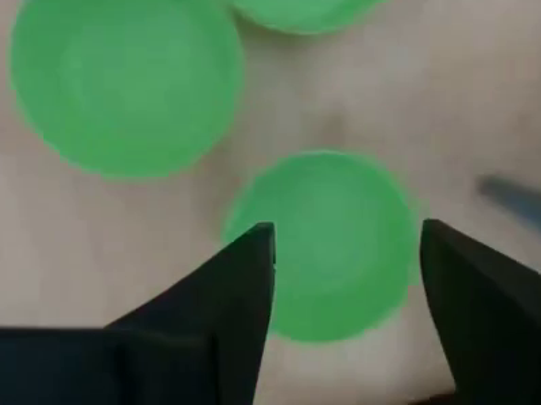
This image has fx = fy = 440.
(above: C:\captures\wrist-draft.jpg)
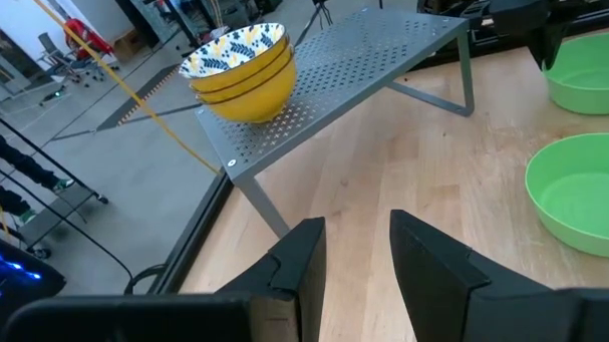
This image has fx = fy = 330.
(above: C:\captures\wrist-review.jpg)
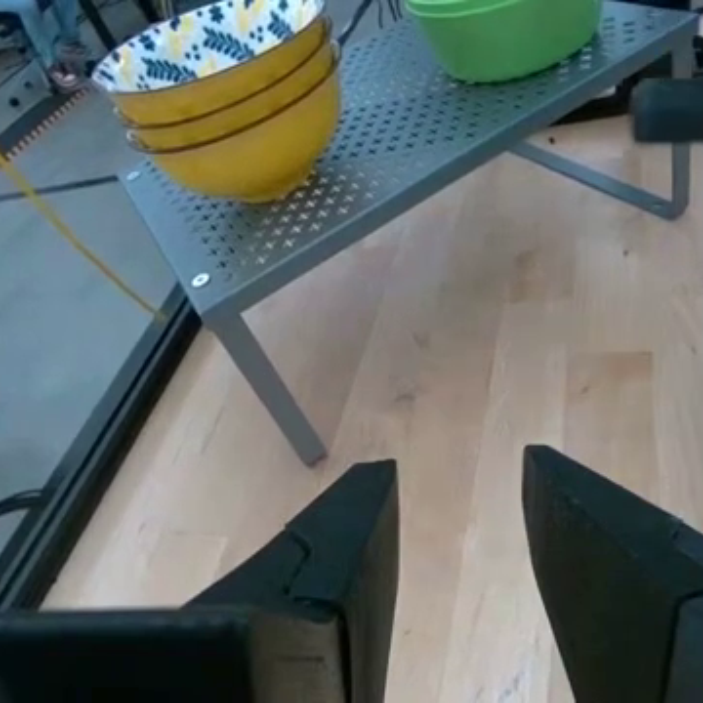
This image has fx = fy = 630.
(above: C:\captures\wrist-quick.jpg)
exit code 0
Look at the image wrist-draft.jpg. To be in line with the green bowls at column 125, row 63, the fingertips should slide 12 cm left.
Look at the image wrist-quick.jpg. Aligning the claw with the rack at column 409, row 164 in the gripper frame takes 0 cm left and 4 cm up.
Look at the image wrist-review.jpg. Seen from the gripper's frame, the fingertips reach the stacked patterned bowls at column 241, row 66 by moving 9 cm left, 4 cm up and 21 cm forward.
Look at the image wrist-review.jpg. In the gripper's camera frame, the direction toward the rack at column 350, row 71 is up.
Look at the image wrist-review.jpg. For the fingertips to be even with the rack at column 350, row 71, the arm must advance 29 cm.
